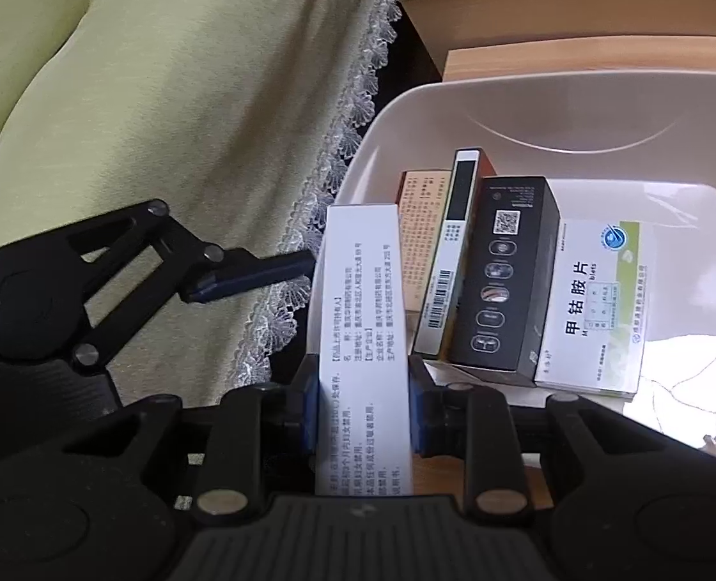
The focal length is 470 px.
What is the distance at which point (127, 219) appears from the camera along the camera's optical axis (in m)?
0.156

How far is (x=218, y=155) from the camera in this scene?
0.418m

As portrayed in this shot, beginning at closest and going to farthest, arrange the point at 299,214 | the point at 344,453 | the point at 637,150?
the point at 344,453 → the point at 637,150 → the point at 299,214

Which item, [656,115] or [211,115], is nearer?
[656,115]

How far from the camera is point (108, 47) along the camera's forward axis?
0.430 meters

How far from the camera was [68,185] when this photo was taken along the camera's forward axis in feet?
1.115

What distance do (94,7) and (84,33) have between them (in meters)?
0.218

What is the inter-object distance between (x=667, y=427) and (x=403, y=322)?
242mm

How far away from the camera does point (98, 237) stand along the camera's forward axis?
15.0 cm

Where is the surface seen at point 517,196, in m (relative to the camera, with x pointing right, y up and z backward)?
(0.100, 0.058, -0.282)

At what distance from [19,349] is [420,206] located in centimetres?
26.2

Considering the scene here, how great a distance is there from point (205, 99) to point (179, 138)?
0.151ft

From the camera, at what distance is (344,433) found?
0.382ft

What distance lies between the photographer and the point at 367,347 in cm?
12.9

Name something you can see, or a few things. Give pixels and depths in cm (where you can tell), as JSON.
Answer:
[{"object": "small wooden stand", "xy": [596, 59]}, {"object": "white carton", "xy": [363, 314], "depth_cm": 13.5}, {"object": "green cover", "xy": [72, 52]}, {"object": "black box", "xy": [500, 282], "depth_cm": 27.2}, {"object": "green-and-white box", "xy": [596, 308], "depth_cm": 28.5}]

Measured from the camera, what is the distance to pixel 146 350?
377mm

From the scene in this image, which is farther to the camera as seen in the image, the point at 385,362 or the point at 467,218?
the point at 467,218

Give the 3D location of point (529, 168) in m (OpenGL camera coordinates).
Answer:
(0.133, 0.093, -0.346)
